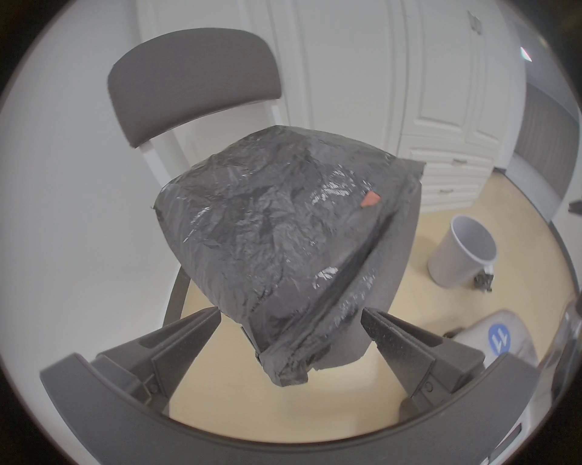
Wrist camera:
In this photo, of the surface at (429, 248) and the surface at (186, 225), the one closer to the camera is the surface at (186, 225).
Looking through the camera, the surface at (228, 251) is about 0.16 m away.
Of the surface at (215, 317) and the surface at (162, 181), the one sitting further away is the surface at (162, 181).
Measured from the camera, the surface at (372, 236) is 0.16 m away.
The estimated depth of the surface at (320, 191) from the camera is 0.21 m.
